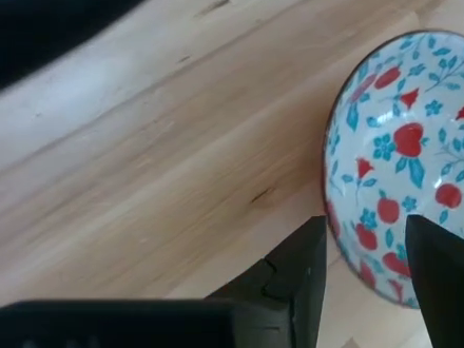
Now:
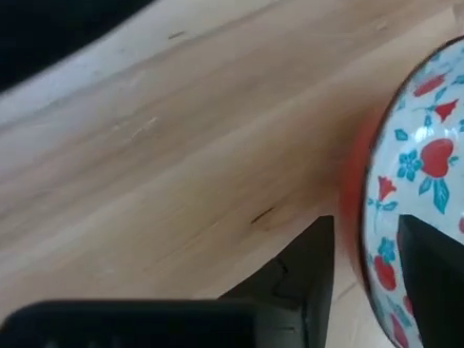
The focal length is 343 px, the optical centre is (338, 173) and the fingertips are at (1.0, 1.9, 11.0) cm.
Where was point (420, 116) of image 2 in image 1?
[387, 105]
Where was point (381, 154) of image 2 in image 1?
[356, 139]
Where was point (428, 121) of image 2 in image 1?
[396, 109]
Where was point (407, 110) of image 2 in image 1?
[374, 100]
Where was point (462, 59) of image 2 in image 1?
[405, 54]
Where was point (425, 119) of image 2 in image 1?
[393, 107]
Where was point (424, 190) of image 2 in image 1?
[400, 168]
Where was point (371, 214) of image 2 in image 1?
[352, 189]
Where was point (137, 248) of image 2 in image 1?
[164, 223]
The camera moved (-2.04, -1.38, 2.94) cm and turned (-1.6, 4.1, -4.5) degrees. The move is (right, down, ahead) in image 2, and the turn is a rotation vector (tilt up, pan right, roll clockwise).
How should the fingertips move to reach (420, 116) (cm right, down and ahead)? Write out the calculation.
In image 1: (387, 105)
Lens distortion: small
Without the rotation = (387, 105) rotated by (1.6, -4.1, 4.5) degrees = (368, 99)
Shift in x = 368 − 420 = -52 px
Pixels from centre = 368 − 338 = 30 px
Depth = (focal length × move right − pixels from centre × move ahead) / shift = (343 × (-2.04) − 30 × 2.94) / (-52) = (-699.72 − 88.2) / (-52) = -787.92 / (-52) = 15.2 cm
Right of the camera = (x − centre x) × depth / focal length = (420 − 338) × 15.2 / 343 = 3.6 cm
Down from the camera = (y − centre y) × depth / focal length = (116 − 173) × 15.2 / 343 = -2.5 cm
Offset = (right, down, depth) − fingertips = (3.6, -2.5, 15.2) − (1.0, 1.9, 11.0) = (2.6, -4.4, 4.2) cm
Would closing now pinch that exact spot? no
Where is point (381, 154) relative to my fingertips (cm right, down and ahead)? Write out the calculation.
In image 1: (356, 139)
Lens distortion: small
Without the rotation = (356, 139) rotated by (1.6, -4.1, 4.5) degrees = (334, 130)
Shift in x = 334 − 381 = -47 px
Pixels from centre = 334 − 338 = -4 px
Depth = (focal length × move right − pixels from centre × move ahead) / shift = (343 × (-2.04) − (-4) × 2.94) / (-47) = (-699.72 − (-11.76)) / (-47) = -687.96 / (-47) = 14.6 cm
Right of the camera = (x − centre x) × depth / focal length = (381 − 338) × 14.6 / 343 = 1.8 cm
Down from the camera = (y − centre y) × depth / focal length = (154 − 173) × 14.6 / 343 = -0.8 cm
Offset = (right, down, depth) − fingertips = (1.8, -0.8, 14.6) − (1.0, 1.9, 11.0) = (0.8, -2.7, 3.6) cm
Would closing now pinch that exact spot? no
